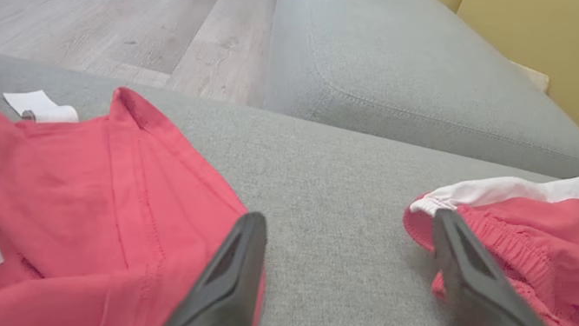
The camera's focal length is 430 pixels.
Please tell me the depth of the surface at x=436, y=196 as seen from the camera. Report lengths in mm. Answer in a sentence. From the viewpoint of this photo, the surface at x=436, y=196 is 241mm away.
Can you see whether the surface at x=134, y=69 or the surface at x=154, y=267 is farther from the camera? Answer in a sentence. Between the surface at x=134, y=69 and the surface at x=154, y=267, the greater distance from the camera belongs to the surface at x=134, y=69.
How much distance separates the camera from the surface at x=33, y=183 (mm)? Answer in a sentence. The photo places the surface at x=33, y=183 at a depth of 214mm.
